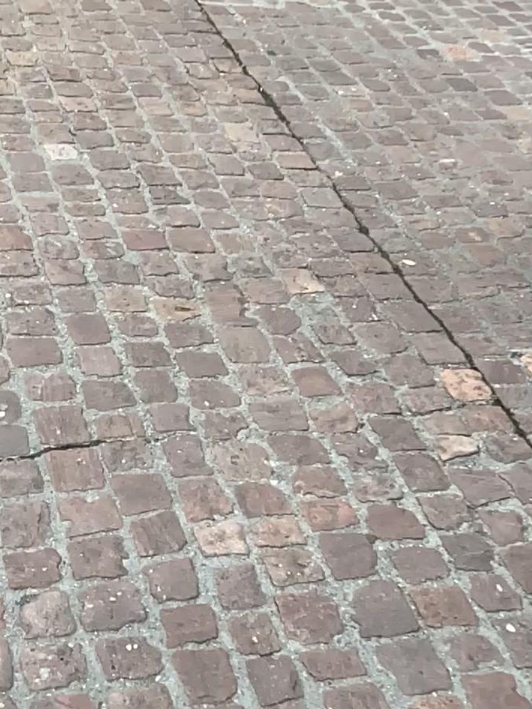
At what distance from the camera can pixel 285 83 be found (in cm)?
372

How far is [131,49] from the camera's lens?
3.74m

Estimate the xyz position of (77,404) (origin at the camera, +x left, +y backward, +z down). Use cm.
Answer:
(34, -231, 9)

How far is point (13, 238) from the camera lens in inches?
108

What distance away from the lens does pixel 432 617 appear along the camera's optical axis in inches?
80.0

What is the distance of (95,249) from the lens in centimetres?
276

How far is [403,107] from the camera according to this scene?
12.1ft

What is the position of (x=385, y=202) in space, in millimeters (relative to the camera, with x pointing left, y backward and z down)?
(-304, -3183, -385)

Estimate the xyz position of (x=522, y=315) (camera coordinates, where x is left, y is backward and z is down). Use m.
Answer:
(-0.57, -2.83, -0.09)

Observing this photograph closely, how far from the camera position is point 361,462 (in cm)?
232

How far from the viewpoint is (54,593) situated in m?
1.94

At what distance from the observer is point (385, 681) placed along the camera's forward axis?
1904mm
